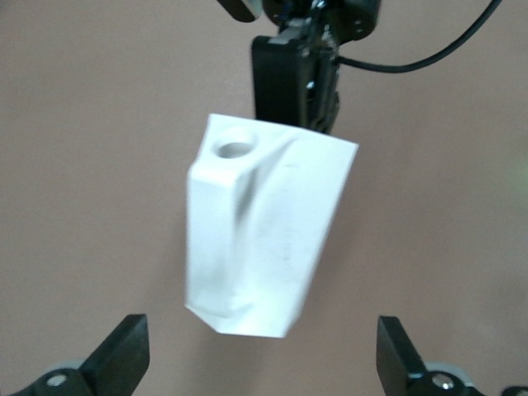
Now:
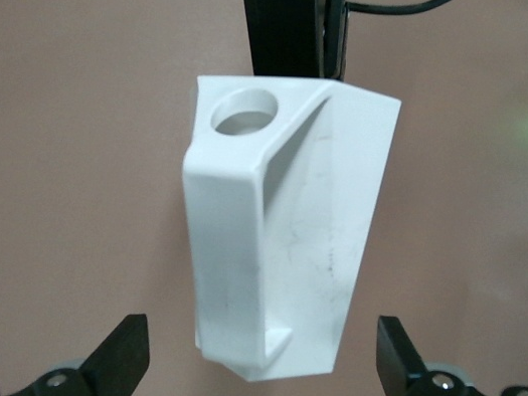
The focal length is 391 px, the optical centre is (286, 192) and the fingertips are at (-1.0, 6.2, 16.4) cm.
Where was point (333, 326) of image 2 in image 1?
[287, 301]
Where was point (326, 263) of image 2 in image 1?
[285, 254]
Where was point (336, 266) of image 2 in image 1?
[292, 258]
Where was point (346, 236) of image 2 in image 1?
[301, 237]
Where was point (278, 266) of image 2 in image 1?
[247, 252]
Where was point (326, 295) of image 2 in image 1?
[283, 278]
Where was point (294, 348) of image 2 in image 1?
[254, 313]
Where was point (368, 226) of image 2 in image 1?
[321, 233]
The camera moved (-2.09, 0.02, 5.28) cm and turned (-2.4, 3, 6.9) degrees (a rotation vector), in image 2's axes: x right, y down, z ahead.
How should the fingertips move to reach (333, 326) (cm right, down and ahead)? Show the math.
In image 1: (287, 301)
Lens distortion: small
With the camera's turn undone = (287, 301) rotated by (2.4, -3, -6.9) degrees = (279, 284)
Shift in x = 279 − 333 = -54 px
Pixels from centre = 279 − 286 = -7 px
Depth = (focal length × move right − pixels from centre × move ahead) ÷ shift = (391 × (-2.09) − (-7) × 5.28) ÷ (-54) = (-817.19 − (-36.96)) ÷ (-54) = -780.23 ÷ (-54) = 14.4 cm
Right of the camera = (x − centre x) × depth ÷ focal length = (333 − 286) × 14.4 ÷ 391 = 1.7 cm
Down from the camera = (y − centre y) × depth ÷ focal length = (326 − 192) × 14.4 ÷ 391 = 4.9 cm
From the fingertips = (right, down, depth) − fingertips = (1.7, 4.9, 14.4) − (-1.0, 6.2, 16.4) = (2.7, -1.3, -2.0) cm
Between the fingers? maybe
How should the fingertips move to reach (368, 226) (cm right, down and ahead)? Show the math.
In image 1: (321, 233)
Lens distortion: small
With the camera's turn undone = (321, 233) rotated by (2.4, -3, -6.9) degrees = (304, 213)
Shift in x = 304 − 368 = -64 px
Pixels from centre = 304 − 286 = 18 px
Depth = (focal length × move right − pixels from centre × move ahead) ÷ shift = (391 × (-2.09) − 18 × 5.28) ÷ (-64) = (-817.19 − 95.04) ÷ (-64) = -912.23 ÷ (-64) = 14.3 cm
Right of the camera = (x − centre x) × depth ÷ focal length = (368 − 286) × 14.3 ÷ 391 = 3.0 cm
Down from the camera = (y − centre y) × depth ÷ focal length = (226 − 192) × 14.3 ÷ 391 = 1.2 cm
From the fingertips = (right, down, depth) − fingertips = (3.0, 1.2, 14.3) − (-1.0, 6.2, 16.4) = (4.0, -5.0, -2.1) cm
Between the fingers? no
